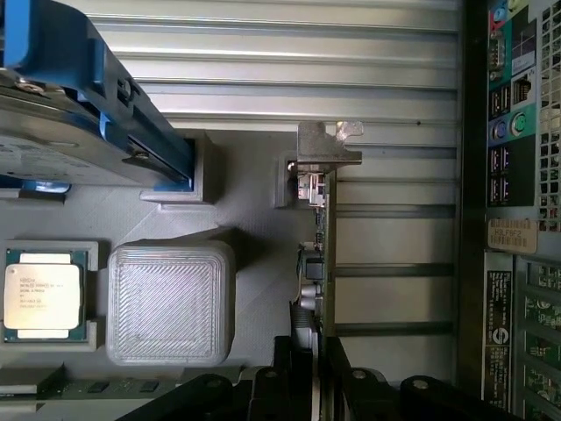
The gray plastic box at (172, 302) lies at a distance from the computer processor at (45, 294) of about 166 millimeters.
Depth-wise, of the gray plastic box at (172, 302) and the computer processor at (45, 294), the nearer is the gray plastic box.
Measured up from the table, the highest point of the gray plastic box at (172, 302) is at 145 millimeters.
